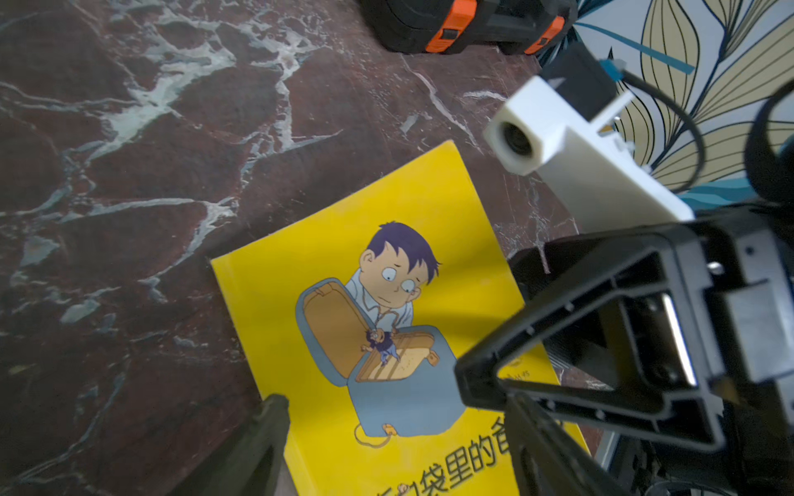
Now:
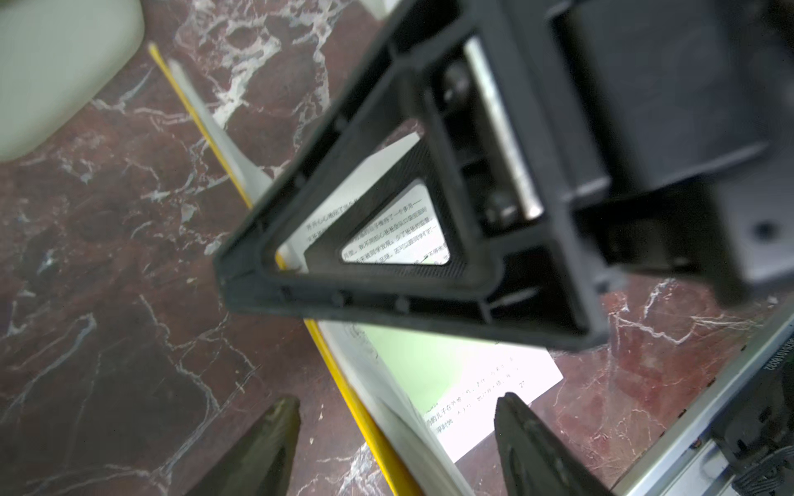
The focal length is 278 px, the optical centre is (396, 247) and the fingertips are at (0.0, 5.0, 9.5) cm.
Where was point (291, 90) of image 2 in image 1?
[243, 114]
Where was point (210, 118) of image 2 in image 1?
[113, 117]
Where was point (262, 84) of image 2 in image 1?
[205, 97]
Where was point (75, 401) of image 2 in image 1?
out of view
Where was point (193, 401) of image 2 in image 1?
out of view
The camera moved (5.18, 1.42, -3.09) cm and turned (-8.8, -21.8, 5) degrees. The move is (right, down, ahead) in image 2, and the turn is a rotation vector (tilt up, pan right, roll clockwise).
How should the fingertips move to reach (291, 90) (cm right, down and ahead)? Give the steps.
Match in image 1: (243, 114)
Lens distortion: small
Corrected for the turn = (243, 114) rotated by (8.8, 21.8, -5) degrees = (343, 88)
Shift in x = 343 - 291 = 52 px
Pixels from centre = 343 - 396 = -53 px
Depth = (focal length * move right - pixels from centre * move ahead) / shift = (278 * 5.18 - (-53) * (-3.09)) / 52 = (1440.04 - 163.77) / 52 = 1276.27 / 52 = 24.5 cm
Right of the camera ~ -9.3 cm
Down from the camera ~ -12.9 cm
Offset = (right, down, depth) - fingertips = (-9.3, -12.9, 24.5) - (0.0, 5.0, 9.5) = (-9.3, -17.9, 15.0) cm
Is that point where the fingertips would close? no
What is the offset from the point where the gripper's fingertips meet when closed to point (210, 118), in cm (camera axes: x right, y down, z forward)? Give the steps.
Match in image 1: (113, 117)
Lens distortion: small
Corrected for the turn = (113, 117) rotated by (8.8, 21.8, -5) degrees = (254, 119)
Shift in x = 254 - 210 = 44 px
Pixels from centre = 254 - 396 = -142 px
Depth = (focal length * move right - pixels from centre * move ahead) / shift = (278 * 5.18 - (-142) * (-3.09)) / 44 = (1440.04 - 438.78) / 44 = 1001.26 / 44 = 22.8 cm
Right of the camera ~ -15.3 cm
Down from the camera ~ -9.9 cm
Offset = (right, down, depth) - fingertips = (-15.3, -9.9, 22.8) - (0.0, 5.0, 9.5) = (-15.3, -14.9, 13.3) cm
Is that point where the fingertips would close? no
